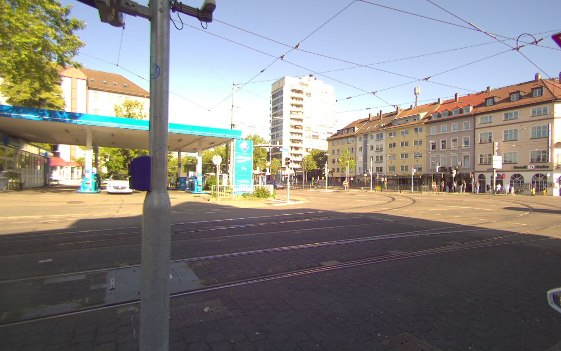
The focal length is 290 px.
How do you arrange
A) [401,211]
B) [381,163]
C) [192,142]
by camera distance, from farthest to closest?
[381,163]
[192,142]
[401,211]

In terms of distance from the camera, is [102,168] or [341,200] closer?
[341,200]

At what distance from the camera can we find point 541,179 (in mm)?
48408

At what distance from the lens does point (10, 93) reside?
135ft

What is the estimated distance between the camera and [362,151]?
78936 millimetres

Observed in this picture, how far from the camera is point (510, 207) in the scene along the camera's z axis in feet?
50.0

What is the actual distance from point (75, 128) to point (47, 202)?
32.8 feet

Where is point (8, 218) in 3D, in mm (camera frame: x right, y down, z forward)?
(-9625, 1376, 10084)

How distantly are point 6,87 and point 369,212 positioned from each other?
179 ft

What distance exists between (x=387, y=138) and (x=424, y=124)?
9.81m

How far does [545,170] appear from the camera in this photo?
45.4m

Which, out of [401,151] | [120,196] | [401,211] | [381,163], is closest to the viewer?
[401,211]

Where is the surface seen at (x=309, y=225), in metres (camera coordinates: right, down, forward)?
(0.79, 1.32, 8.35)

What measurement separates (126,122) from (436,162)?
59720 mm

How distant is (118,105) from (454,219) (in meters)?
55.5

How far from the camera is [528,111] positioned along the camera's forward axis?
157 feet

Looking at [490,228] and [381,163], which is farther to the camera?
[381,163]

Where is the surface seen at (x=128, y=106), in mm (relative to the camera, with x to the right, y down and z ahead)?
(-27713, -12248, 51601)

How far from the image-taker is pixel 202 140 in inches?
1107

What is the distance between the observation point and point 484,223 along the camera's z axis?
370 inches

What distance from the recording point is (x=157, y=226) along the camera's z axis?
7863mm

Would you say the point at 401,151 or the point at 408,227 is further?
the point at 401,151

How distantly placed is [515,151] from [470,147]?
7.46 meters
